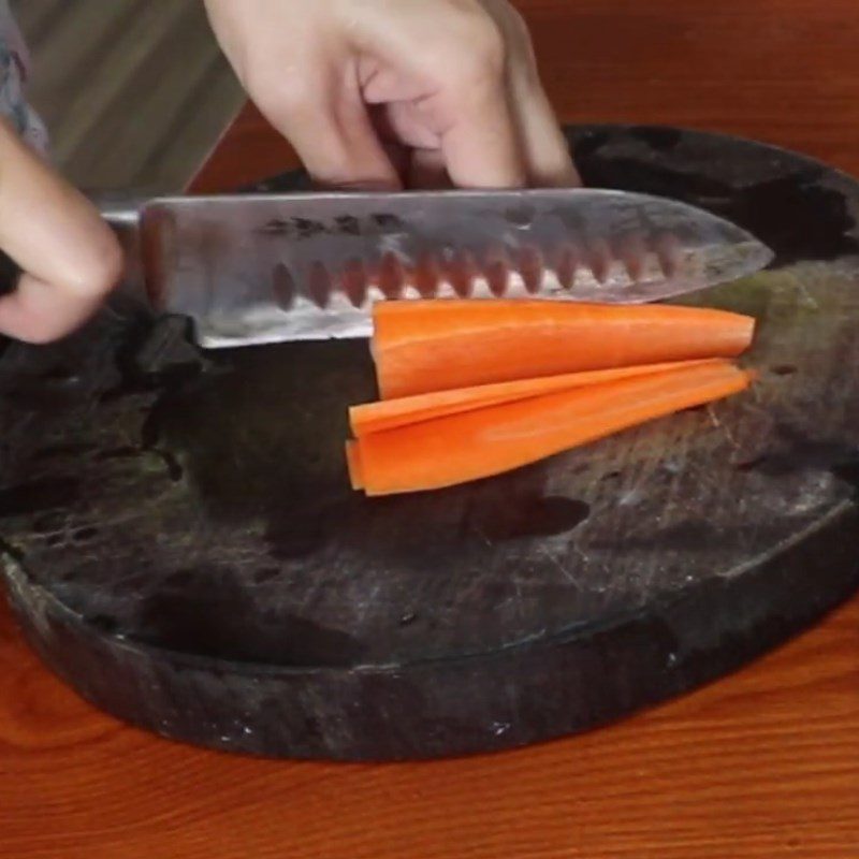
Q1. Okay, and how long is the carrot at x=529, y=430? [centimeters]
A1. It's 11.1 centimeters long.

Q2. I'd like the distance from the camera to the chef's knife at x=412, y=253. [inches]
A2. I'd estimate 28.9 inches.

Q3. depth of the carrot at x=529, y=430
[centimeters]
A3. Roughly 67.4 centimeters from the viewpoint.

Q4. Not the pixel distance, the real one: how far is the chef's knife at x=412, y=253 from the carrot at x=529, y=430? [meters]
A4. That's roughly 0.086 meters.

